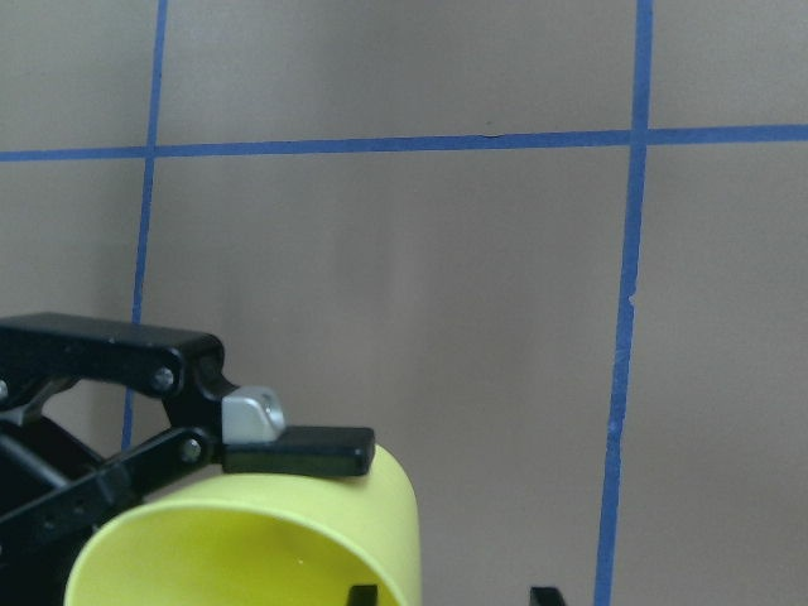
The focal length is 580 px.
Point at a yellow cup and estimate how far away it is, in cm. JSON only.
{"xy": [240, 539], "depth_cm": 21.1}
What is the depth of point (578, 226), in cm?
38.4
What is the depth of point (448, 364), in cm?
41.1
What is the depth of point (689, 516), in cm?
35.4
